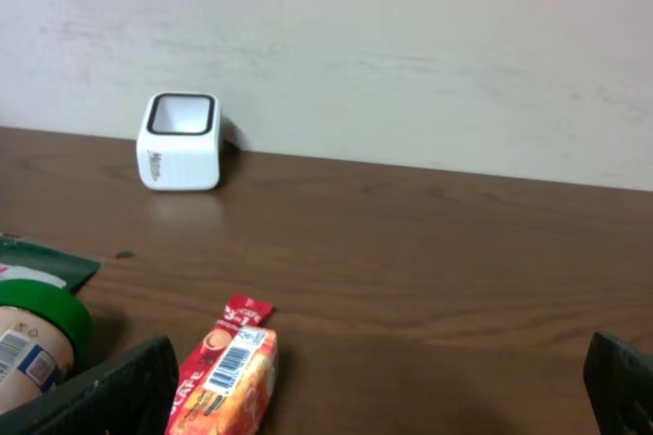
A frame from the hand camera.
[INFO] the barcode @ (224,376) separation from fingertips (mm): 144
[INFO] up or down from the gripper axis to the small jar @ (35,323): down
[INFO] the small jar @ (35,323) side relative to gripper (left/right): left
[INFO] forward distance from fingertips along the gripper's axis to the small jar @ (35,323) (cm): 11
